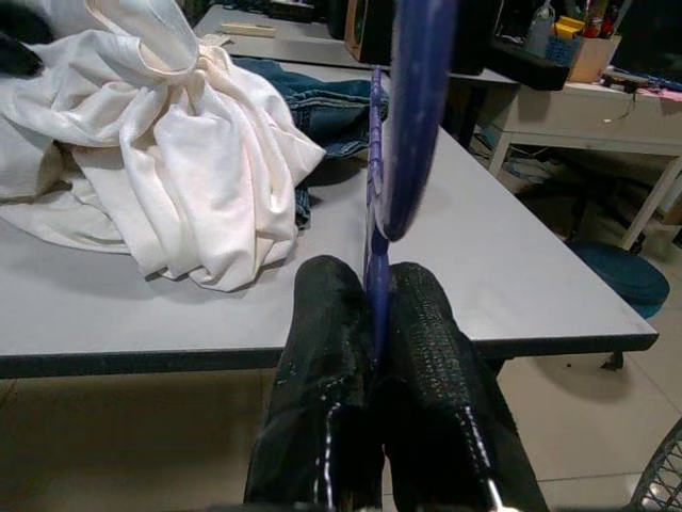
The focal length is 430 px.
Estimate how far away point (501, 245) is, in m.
0.352
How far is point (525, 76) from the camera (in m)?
0.924
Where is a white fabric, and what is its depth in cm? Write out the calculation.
Location: (188, 148)
Opposite edges: (117, 252), (190, 30)
Apparent span = sqrt((190 - 117)^2 + (252 - 30)^2) = 234 px
Physical span ≈ 14.9 cm
Distance = focal length * physical span / apparent span = 430 * 14.9 / 234 = 27.4 cm
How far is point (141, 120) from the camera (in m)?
0.254
